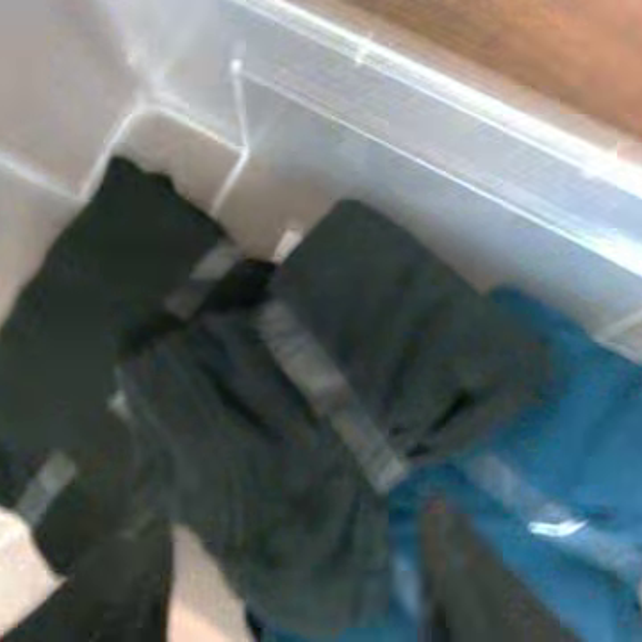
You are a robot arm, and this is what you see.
what's the side-to-side gap from the fingers to the blue garment at [614, 444]
Report lengths in inches. Reply in plain English.
Answer: Laterally, the blue garment at [614, 444] lies away from the gripper tips by 4.9 inches right.
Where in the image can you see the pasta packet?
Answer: The camera can't see the pasta packet from here.
